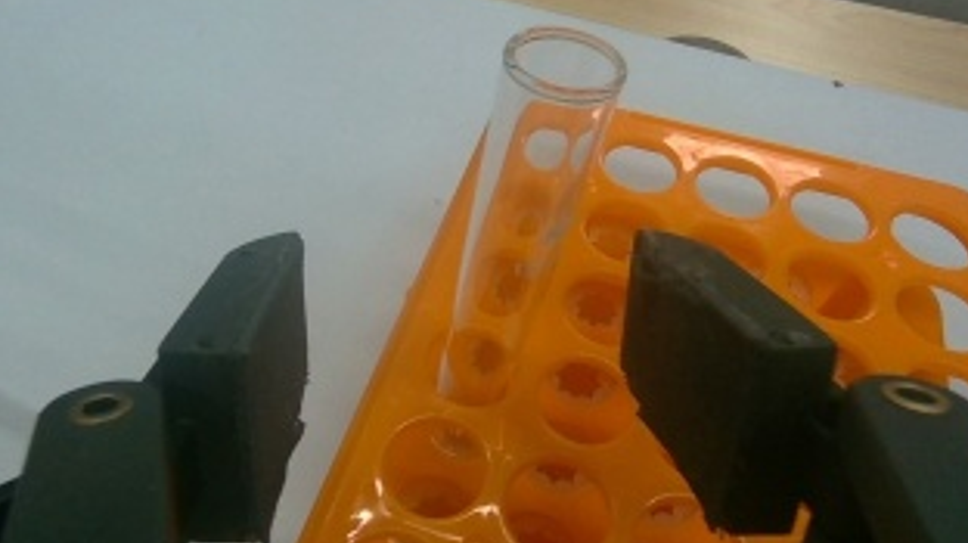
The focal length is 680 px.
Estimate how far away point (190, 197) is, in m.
0.23
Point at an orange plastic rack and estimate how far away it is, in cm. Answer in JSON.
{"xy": [507, 541], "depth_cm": 11.5}
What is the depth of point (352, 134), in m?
0.24
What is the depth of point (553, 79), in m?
0.09
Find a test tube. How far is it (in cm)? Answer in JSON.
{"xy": [563, 66], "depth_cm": 8.6}
